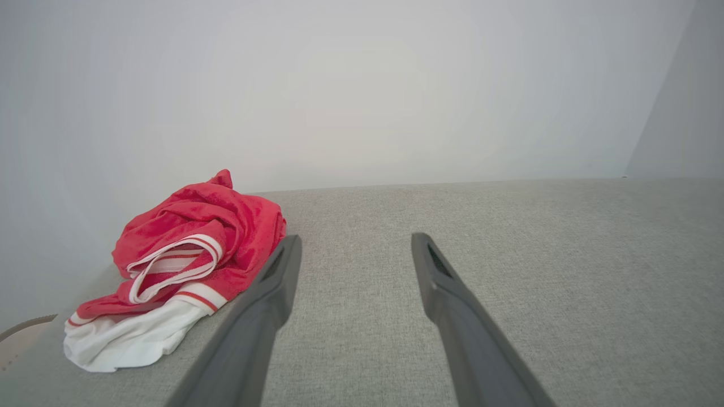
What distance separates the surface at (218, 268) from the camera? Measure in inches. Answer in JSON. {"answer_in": 10.1}
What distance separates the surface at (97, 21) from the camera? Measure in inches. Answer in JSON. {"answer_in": 18.3}
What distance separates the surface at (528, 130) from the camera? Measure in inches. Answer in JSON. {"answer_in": 24.2}
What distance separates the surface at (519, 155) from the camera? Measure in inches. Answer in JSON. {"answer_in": 25.2}
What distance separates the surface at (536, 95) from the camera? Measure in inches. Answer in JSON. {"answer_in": 22.9}
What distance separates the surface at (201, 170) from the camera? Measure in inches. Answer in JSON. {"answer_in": 24.6}
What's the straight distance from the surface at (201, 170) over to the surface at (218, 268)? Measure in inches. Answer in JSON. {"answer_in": 17.8}
